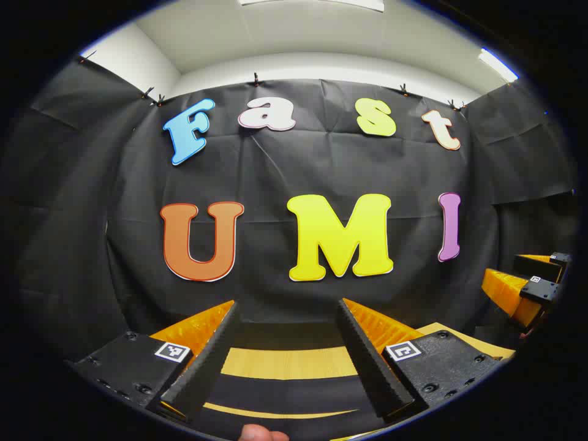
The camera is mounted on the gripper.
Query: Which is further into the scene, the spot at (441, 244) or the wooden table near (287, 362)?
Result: spot at (441, 244)
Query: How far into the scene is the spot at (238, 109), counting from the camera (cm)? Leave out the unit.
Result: 64
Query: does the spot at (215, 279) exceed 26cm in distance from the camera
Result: yes
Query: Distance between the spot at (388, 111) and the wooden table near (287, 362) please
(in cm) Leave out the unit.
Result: 118
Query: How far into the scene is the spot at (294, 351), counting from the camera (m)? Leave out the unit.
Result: 0.55
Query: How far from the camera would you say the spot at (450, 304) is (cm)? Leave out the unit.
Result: 49
